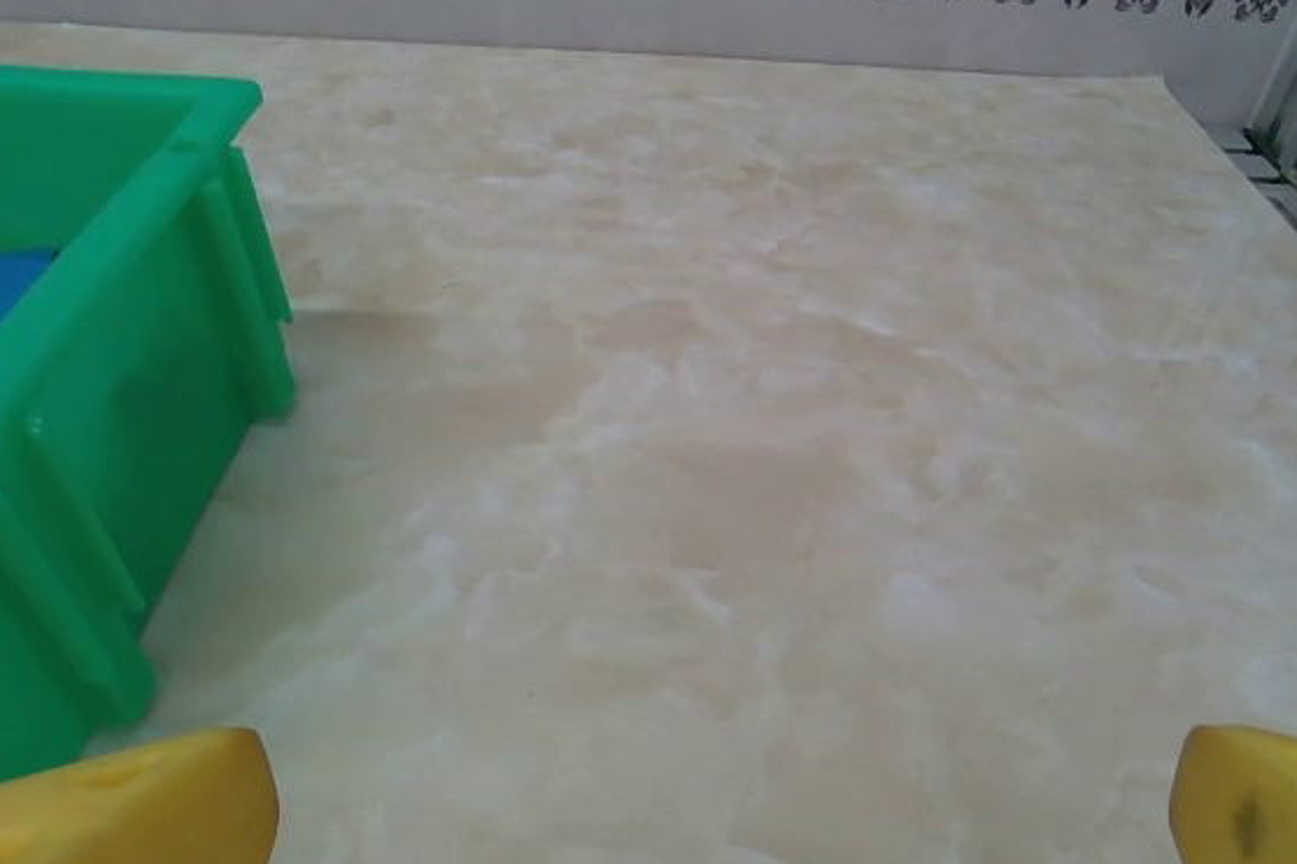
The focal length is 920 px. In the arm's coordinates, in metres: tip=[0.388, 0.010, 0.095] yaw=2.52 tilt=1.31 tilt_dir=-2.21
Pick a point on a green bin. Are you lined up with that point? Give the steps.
Green bin: pixel (129, 373)
Where the gripper would land, going straight down: below the image
Offset right in the image ≈ -0.113 m
Offset up in the image ≈ 0.095 m
Image right, in the arm's axes = (cos(yaw), sin(yaw)) = (cos(2.52), sin(2.52)) = (-0.813, 0.582)
Image up, in the arm's axes = (-sin(yaw), cos(yaw)) = (-0.582, -0.813)
Move = offset right × image right + offset up × image up = -0.113 × (-0.813, 0.582) + 0.095 × (-0.582, -0.813) = (0.037, -0.143) m
Goal = tip + move = (0.388, 0.010) + (0.037, -0.143) = (0.425, -0.133) m
Distance to move = √(0.037² + (-0.143)²) = 0.148 m
Lined up (within 0.02 m)? 0.148 ≥ 0.02, so no
